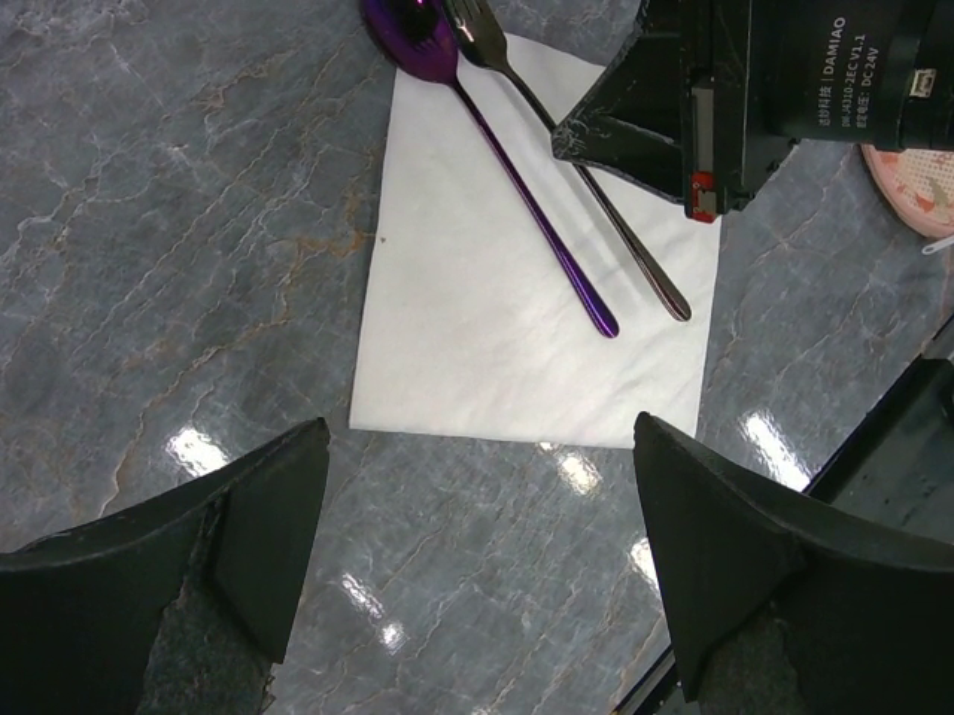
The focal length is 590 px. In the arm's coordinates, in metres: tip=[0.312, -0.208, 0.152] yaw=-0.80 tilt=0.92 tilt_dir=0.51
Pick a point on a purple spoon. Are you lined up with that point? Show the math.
Purple spoon: at (412, 33)
Where the gripper would land, going straight down: (389, 396)
Offset right in the picture ≈ 0.007 m
Offset up in the picture ≈ 0.166 m
Picture right, in the arm's axes = (cos(yaw), sin(yaw)) = (cos(-0.80), sin(-0.80)) = (0.697, -0.717)
Picture up, in the arm's axes = (-sin(yaw), cos(yaw)) = (0.717, 0.697)
Move = offset right · picture right + offset up · picture up = 0.007 · (0.697, -0.717) + 0.166 · (0.717, 0.697) = (0.124, 0.111) m
Target = tip + move = (0.312, -0.208) + (0.124, 0.111) = (0.436, -0.097) m
Length of the move = √(0.124² + 0.111²) = 0.166 m
Lined up (within 0.02 m)? 0.166 ≥ 0.02, so no
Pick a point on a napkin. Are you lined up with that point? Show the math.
Napkin: at (482, 346)
Where the gripper would land, going straight down: (389, 396)
Offset right in the picture ≈ 0.046 m
Offset up in the picture ≈ 0.025 m
Picture right, in the arm's axes = (cos(yaw), sin(yaw)) = (cos(-0.80), sin(-0.80)) = (0.697, -0.717)
Picture up, in the arm's axes = (-sin(yaw), cos(yaw)) = (0.717, 0.697)
Move = offset right · picture right + offset up · picture up = 0.046 · (0.697, -0.717) + 0.025 · (0.717, 0.697) = (0.050, -0.016) m
Target = tip + move = (0.312, -0.208) + (0.050, -0.016) = (0.362, -0.224) m
Length of the move = √(0.050² + (-0.016)²) = 0.052 m
Lined up (within 0.02 m)? 0.052 ≥ 0.02, so no
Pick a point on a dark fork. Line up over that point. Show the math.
Dark fork: at (482, 40)
Where the gripper would land, going straight down: (389, 396)
Offset right in the picture ≈ 0.041 m
Offset up in the picture ≈ 0.170 m
Picture right, in the arm's axes = (cos(yaw), sin(yaw)) = (cos(-0.80), sin(-0.80)) = (0.697, -0.717)
Picture up, in the arm's axes = (-sin(yaw), cos(yaw)) = (0.717, 0.697)
Move = offset right · picture right + offset up · picture up = 0.041 · (0.697, -0.717) + 0.170 · (0.717, 0.697) = (0.150, 0.089) m
Target = tip + move = (0.312, -0.208) + (0.150, 0.089) = (0.462, -0.119) m
Length of the move = √(0.150² + 0.089²) = 0.174 m
Lined up before the move (within 0.02 m)? 0.174 ≥ 0.02, so no
